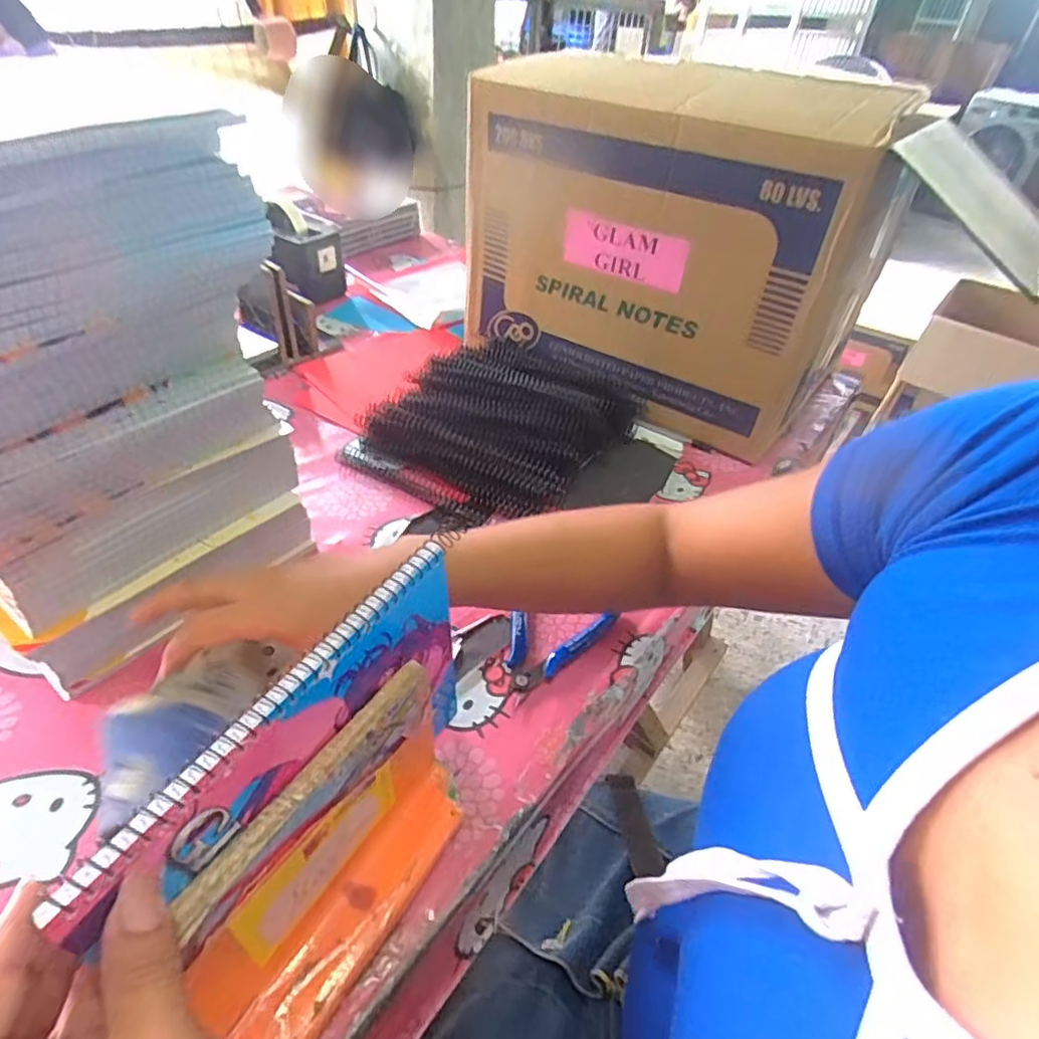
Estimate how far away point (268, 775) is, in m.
0.273
